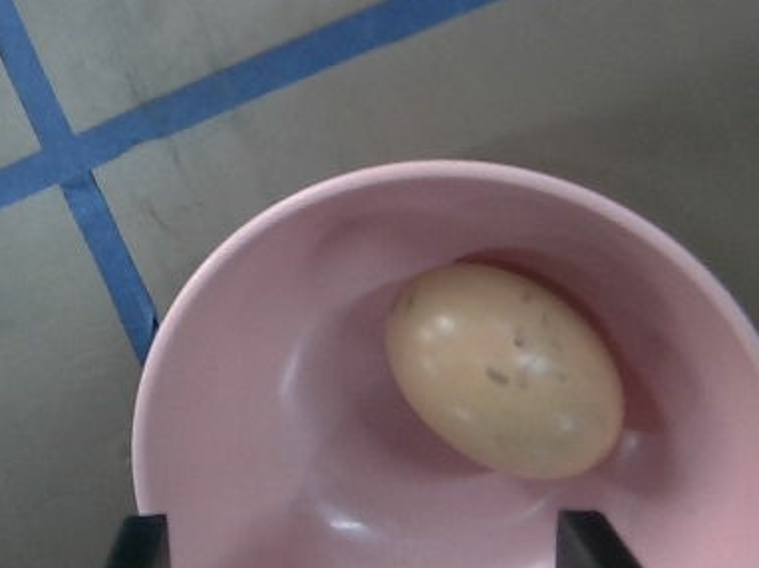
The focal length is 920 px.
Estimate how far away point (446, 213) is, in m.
0.21
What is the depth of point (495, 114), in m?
0.23
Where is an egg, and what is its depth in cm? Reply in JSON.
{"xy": [505, 372], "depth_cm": 20.5}
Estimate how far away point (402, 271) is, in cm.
21.9
